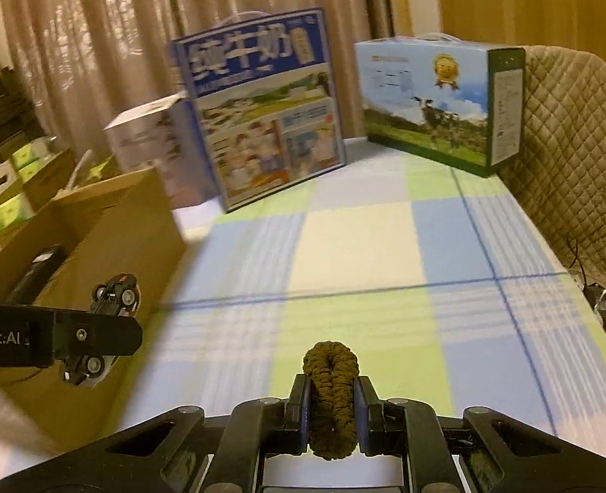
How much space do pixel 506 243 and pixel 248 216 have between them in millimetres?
362

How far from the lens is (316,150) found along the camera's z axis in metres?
0.599

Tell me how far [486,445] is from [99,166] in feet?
4.694

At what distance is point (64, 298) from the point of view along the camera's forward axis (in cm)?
27.5

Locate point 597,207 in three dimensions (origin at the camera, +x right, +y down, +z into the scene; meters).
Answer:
(0.669, -0.117, 0.655)

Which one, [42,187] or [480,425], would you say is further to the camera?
[42,187]

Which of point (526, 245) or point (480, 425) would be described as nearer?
point (480, 425)

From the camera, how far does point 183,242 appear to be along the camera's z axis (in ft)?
1.680

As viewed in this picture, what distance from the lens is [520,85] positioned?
48.1 centimetres

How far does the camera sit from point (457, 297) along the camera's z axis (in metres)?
0.341

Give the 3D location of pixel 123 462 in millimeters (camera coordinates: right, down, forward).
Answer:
(-36, 40, 57)

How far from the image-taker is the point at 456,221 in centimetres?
44.6

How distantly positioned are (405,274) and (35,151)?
1.604 meters

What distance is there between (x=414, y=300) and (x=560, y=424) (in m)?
0.185

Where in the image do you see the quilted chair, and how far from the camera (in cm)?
(575, 152), 61.5 cm

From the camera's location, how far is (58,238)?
0.498m

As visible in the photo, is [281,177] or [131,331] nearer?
[131,331]

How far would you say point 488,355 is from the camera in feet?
0.908
